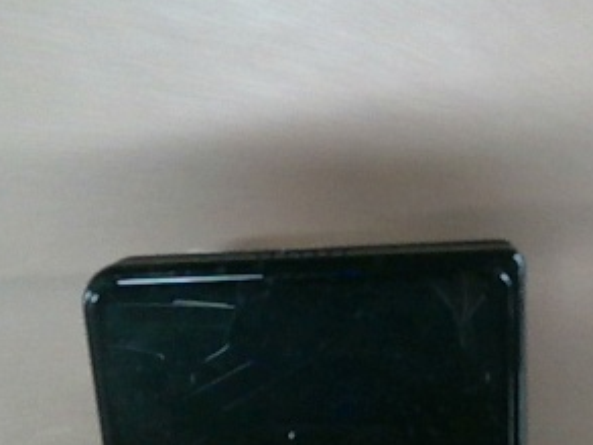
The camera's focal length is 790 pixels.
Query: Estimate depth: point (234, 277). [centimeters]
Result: Looks like 12.7 cm.
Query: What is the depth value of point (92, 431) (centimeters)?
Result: It's roughly 18.7 cm from the lens.
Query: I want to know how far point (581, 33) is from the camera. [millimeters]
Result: The camera is 166 mm from point (581, 33).
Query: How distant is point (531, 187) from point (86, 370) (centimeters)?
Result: Around 11.0 cm.
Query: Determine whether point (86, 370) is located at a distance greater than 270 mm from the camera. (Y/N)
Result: N
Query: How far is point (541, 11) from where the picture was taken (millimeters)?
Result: That's 166 mm.
